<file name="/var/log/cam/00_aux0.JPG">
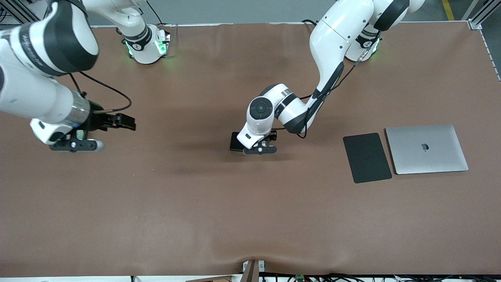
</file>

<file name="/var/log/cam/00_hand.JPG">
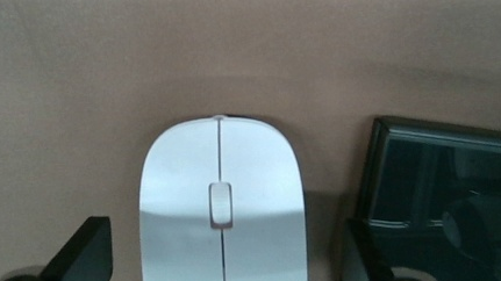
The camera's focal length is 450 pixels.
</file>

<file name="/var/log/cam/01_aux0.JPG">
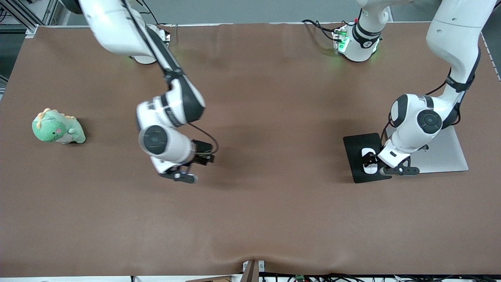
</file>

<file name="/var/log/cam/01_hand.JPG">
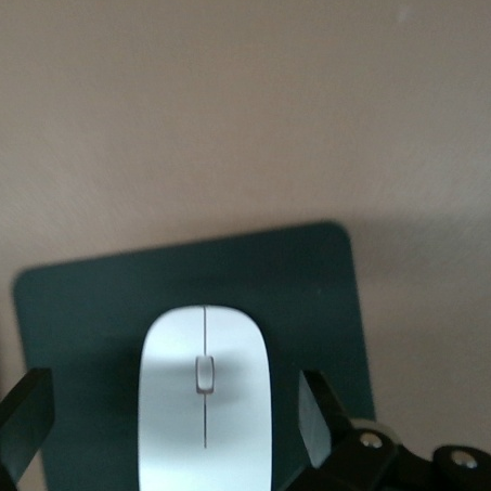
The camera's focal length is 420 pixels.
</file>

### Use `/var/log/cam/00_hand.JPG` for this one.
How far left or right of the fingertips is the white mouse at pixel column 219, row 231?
left: 0.1 centimetres

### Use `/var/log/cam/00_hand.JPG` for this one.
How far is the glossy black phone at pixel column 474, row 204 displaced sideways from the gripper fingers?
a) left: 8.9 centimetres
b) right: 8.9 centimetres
b

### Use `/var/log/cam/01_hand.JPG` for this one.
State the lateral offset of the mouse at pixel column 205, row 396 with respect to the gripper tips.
right: 1.1 centimetres

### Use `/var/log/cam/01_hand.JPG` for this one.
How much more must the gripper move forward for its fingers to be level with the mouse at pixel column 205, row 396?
1.6 centimetres

